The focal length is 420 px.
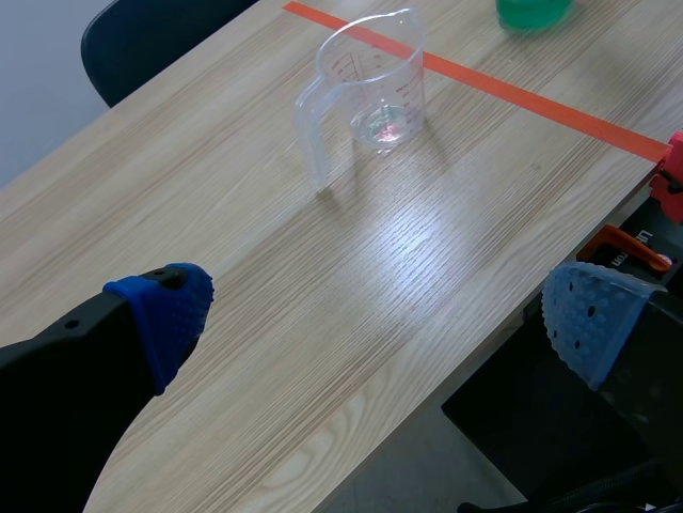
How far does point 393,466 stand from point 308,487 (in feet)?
2.415

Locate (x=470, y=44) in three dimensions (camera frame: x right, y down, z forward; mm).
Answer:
(134, -236, 443)

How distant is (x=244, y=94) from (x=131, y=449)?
40.6 centimetres

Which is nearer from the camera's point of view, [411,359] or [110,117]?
[411,359]

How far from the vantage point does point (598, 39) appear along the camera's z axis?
0.394 meters

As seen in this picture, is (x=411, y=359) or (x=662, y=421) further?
(x=411, y=359)

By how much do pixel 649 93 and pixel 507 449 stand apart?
36.4cm

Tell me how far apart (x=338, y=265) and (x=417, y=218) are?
0.076 m

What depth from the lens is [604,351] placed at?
3.46 inches

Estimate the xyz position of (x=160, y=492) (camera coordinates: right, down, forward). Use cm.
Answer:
(-12.8, 15.8, 28.9)

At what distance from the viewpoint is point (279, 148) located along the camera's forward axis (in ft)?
1.455

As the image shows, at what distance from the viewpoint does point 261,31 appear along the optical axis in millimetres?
585

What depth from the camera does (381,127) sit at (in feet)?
1.221

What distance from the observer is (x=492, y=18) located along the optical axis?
1.491ft

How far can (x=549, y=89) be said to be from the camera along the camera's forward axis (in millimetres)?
380

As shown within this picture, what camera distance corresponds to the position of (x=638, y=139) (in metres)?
0.326

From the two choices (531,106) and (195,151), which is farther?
(195,151)

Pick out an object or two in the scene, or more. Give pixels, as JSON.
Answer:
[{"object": "nearly empty beaker", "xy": [369, 87]}]
